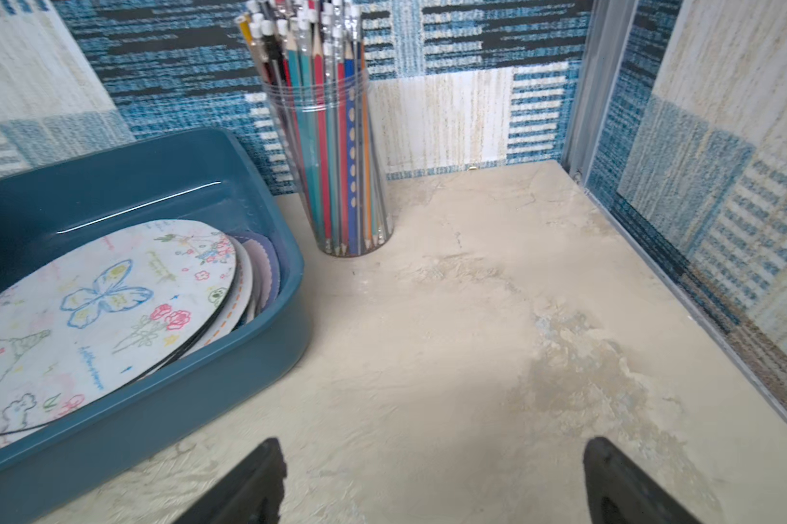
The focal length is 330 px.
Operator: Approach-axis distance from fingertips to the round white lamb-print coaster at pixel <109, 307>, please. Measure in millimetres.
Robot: 146 mm.
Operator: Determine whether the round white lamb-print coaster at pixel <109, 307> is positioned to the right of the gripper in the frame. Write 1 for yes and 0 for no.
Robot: 0
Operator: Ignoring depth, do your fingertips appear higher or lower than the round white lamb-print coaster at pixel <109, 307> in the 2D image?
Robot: Lower.
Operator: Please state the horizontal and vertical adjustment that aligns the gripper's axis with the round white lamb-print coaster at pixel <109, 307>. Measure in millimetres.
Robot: Left by 247 mm / down by 42 mm.
